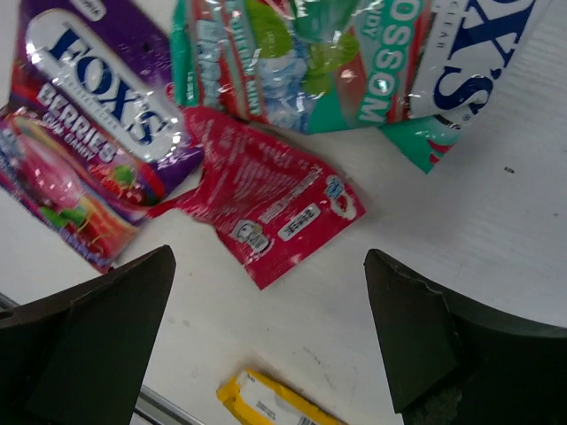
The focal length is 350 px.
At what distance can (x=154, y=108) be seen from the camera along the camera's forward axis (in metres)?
0.189

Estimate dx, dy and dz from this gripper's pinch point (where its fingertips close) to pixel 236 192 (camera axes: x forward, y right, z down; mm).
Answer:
(20, -16, -29)

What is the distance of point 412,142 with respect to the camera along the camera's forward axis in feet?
0.460

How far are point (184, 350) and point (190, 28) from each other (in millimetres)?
234

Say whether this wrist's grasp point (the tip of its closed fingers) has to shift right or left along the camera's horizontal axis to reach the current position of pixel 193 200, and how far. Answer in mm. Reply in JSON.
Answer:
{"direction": "left", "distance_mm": 39}

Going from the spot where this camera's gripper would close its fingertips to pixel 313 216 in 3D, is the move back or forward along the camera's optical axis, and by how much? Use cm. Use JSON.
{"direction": "forward", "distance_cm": 4.2}

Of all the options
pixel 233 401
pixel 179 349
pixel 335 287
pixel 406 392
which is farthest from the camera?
pixel 179 349

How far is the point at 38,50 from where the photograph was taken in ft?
0.610

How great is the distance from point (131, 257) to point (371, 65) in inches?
8.61

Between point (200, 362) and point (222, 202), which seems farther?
point (200, 362)

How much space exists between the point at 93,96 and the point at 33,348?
0.531 feet

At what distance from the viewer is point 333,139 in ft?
0.567

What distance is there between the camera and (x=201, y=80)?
168mm

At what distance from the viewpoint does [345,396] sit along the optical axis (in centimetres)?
23.3

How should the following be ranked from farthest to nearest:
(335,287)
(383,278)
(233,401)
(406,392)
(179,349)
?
1. (179,349)
2. (233,401)
3. (335,287)
4. (383,278)
5. (406,392)

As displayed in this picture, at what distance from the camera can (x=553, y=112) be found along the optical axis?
136 millimetres

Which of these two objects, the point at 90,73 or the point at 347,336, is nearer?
the point at 90,73

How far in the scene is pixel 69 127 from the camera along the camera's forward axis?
7.73 inches

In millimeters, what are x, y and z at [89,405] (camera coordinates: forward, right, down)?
(87, -49, 47)

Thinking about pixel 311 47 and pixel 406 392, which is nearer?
pixel 406 392

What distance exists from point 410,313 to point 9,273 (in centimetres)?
39.7

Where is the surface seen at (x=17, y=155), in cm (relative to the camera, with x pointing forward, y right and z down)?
(22.2, -17.3, -4.0)

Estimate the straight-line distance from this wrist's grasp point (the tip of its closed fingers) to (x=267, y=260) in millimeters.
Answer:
65

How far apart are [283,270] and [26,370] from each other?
6.07 inches

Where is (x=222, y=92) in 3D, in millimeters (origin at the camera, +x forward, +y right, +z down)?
(165, -29, -60)

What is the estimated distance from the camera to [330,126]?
0.144 metres

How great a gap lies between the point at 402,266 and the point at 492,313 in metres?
0.040
